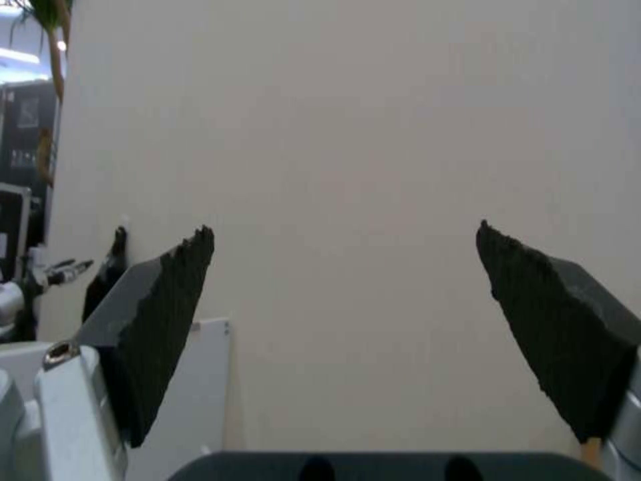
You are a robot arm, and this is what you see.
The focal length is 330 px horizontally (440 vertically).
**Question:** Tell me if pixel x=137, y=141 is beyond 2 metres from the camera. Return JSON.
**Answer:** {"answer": false}

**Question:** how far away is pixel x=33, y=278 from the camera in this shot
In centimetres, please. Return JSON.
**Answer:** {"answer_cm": 81.0}

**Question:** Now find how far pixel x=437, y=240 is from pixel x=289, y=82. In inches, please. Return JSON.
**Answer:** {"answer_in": 22.4}

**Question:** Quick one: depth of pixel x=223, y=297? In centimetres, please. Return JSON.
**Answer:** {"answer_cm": 107.3}

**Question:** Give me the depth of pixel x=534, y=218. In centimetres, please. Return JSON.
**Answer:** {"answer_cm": 71.6}

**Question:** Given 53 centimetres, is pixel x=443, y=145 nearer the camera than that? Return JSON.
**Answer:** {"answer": false}

